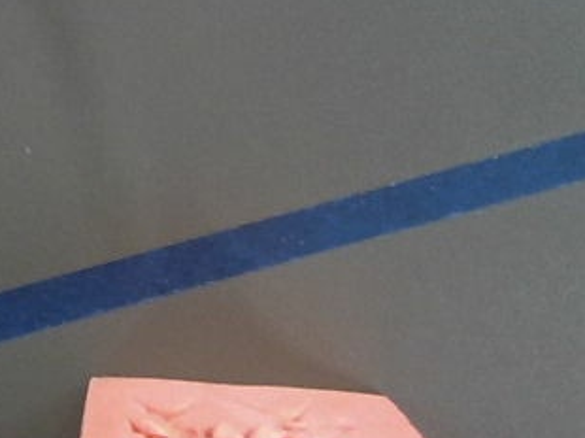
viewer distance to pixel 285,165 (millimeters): 179
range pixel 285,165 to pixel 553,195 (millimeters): 57
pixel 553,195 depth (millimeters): 191
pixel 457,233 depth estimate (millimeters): 188
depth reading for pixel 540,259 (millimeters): 192
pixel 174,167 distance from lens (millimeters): 175
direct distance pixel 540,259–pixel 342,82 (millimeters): 57
